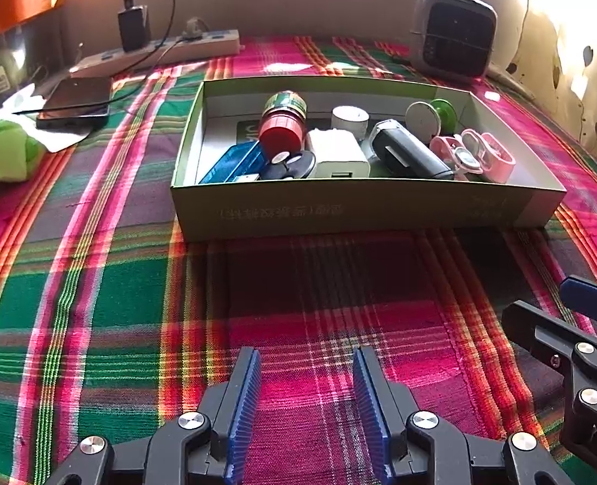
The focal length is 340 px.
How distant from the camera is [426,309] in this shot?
0.482ft

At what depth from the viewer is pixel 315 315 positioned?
0.143 meters

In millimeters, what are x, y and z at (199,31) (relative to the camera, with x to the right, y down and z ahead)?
(-147, -320, 416)

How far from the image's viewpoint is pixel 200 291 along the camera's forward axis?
148 mm

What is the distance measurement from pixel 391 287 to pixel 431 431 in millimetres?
91

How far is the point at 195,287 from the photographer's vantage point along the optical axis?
0.150 m

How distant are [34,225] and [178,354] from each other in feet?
0.494

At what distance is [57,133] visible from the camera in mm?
228

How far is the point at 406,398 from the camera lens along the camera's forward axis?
0.084 metres

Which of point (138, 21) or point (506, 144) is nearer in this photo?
point (506, 144)

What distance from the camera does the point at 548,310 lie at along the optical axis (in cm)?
14.8

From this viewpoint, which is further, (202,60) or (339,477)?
(202,60)

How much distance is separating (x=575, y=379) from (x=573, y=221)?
0.200 m

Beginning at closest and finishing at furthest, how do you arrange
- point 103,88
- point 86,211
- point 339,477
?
1. point 339,477
2. point 86,211
3. point 103,88

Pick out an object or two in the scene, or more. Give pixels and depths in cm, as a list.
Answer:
- box [359,213]: 16.6 cm
- plaid cloth [87,292]: 14.4 cm

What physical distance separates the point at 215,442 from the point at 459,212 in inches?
6.57

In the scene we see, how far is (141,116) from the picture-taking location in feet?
0.880

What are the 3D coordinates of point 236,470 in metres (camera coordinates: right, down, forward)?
(-0.015, 0.054, 0.066)
